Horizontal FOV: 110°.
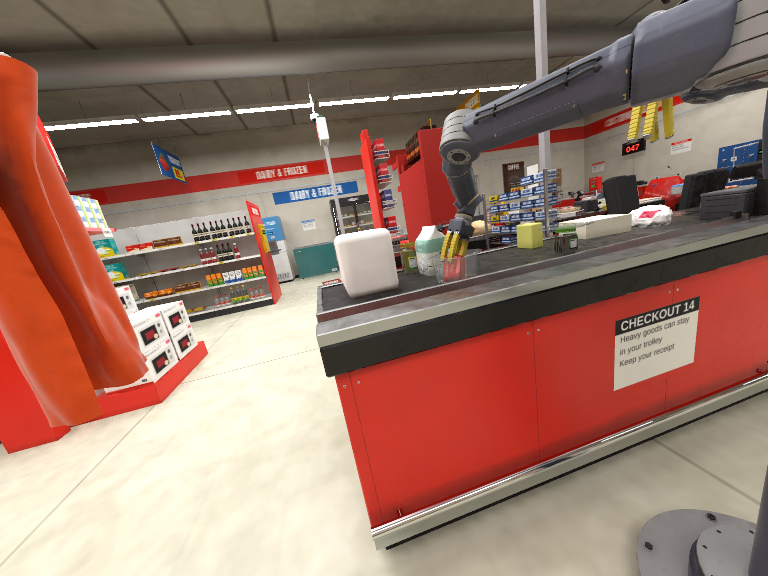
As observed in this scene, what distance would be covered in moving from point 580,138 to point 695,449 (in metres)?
11.567

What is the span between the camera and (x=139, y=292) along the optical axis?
4.917 m

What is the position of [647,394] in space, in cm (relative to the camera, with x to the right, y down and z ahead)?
(102.9, 41.6, 105.6)

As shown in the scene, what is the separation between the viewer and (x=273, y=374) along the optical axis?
2.383 metres

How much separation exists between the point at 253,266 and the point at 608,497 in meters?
5.203

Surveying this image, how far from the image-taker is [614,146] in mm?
8590

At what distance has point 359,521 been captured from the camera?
3.487 feet

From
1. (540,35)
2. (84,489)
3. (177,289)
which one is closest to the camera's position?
(84,489)

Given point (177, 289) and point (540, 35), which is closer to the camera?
point (540, 35)

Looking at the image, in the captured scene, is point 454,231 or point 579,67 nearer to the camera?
point 579,67

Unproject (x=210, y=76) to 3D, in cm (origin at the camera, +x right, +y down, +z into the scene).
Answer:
(-253.7, -309.3, 395.3)

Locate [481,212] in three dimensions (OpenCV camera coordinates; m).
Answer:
(3.282, -2.541, 9.100)

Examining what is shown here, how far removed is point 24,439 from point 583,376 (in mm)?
3482

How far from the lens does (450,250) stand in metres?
0.967

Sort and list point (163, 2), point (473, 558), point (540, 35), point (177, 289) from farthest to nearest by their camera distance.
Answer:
point (177, 289), point (163, 2), point (540, 35), point (473, 558)

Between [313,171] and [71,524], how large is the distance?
7.761 m

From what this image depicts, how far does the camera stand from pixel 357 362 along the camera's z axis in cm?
72.9

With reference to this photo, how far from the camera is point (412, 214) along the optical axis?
6.098 feet

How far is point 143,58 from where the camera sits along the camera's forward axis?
142.94 inches

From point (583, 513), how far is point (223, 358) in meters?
3.160

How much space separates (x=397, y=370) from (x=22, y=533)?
6.658 ft

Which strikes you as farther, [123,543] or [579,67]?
[123,543]

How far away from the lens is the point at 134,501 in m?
1.339
